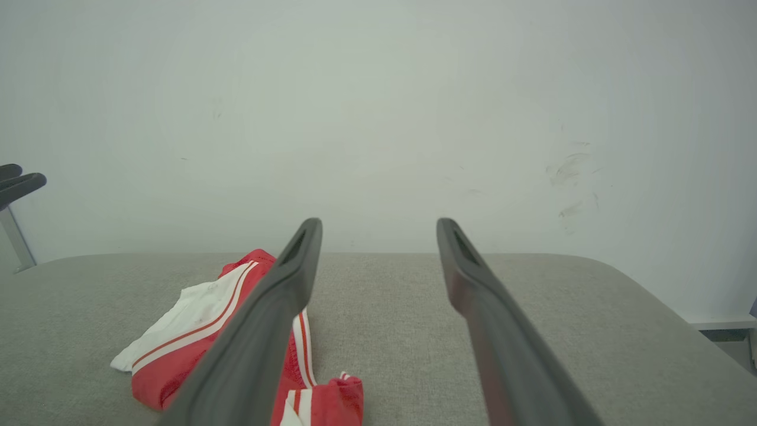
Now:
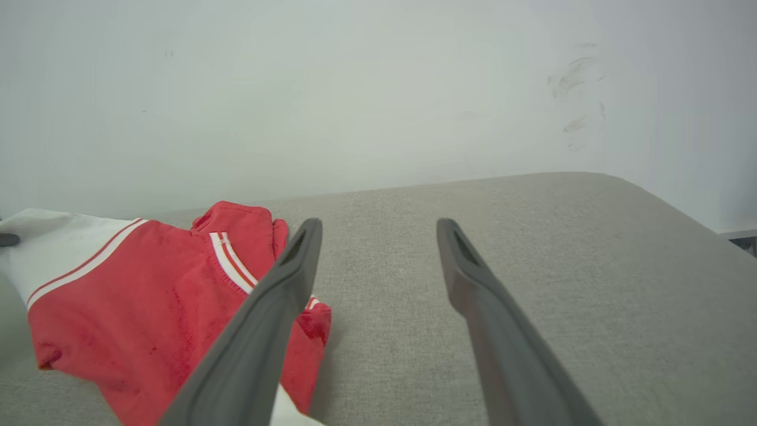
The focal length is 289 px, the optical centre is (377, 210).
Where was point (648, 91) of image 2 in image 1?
[637, 186]
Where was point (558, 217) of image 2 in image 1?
[550, 301]
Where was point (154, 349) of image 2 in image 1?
hidden
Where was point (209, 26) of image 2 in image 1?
[256, 97]
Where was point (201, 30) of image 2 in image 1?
[249, 99]
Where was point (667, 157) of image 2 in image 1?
[657, 246]
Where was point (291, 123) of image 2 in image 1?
[314, 183]
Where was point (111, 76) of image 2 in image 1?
[161, 125]
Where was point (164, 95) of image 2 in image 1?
[205, 147]
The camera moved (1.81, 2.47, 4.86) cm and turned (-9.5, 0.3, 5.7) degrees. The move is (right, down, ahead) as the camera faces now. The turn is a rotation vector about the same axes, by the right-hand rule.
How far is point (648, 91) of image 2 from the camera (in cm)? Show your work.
Same point in image 1: (637, 186)
Lens distortion: too large to triangulate
Estimated depth ~ 51.3 cm
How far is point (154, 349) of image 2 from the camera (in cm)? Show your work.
Same point in image 1: hidden, so can't triangulate
Estimated depth ~ 19.8 cm
